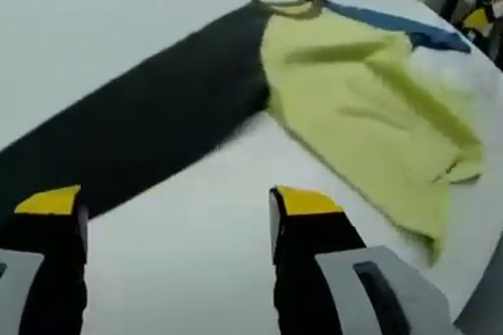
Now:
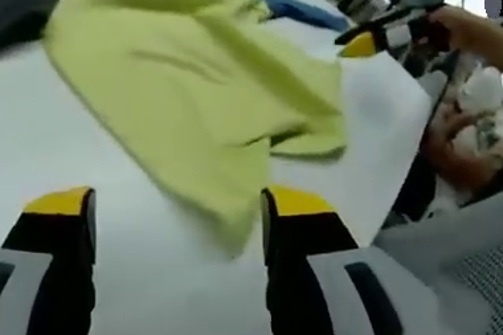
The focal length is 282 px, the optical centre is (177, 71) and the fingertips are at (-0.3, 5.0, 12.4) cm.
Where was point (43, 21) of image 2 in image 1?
[267, 92]
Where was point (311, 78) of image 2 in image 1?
[460, 113]
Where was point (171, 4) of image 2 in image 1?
[348, 53]
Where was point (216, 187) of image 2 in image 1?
[424, 218]
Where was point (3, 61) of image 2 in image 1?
[244, 138]
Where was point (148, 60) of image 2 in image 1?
[353, 116]
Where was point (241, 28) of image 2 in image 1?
[408, 72]
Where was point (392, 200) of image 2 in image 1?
out of view
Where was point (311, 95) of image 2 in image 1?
[463, 129]
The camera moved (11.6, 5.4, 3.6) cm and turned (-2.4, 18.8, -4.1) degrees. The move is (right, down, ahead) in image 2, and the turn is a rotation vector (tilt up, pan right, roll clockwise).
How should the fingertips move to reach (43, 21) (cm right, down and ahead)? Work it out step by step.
Same point in image 1: (267, 92)
Lens distortion: too large to triangulate
Estimated depth: about 23.1 cm
Right of the camera: about -12.1 cm
Down from the camera: about -4.5 cm
From the fingertips = (right, down, depth) - fingertips = (-12.1, -4.5, 23.1) - (-0.3, 5.0, 12.4) = (-11.8, -9.5, 10.7) cm
Between the fingers? no
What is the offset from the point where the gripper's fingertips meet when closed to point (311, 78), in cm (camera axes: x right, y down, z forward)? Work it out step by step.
Same point in image 1: (460, 113)
Lens distortion: too large to triangulate
Estimated depth: about 27.6 cm
Right of the camera: about 14.3 cm
Down from the camera: about 0.7 cm
From the fingertips = (right, down, depth) - fingertips = (14.3, 0.7, 27.6) - (-0.3, 5.0, 12.4) = (14.6, -4.3, 15.2) cm
Between the fingers? no
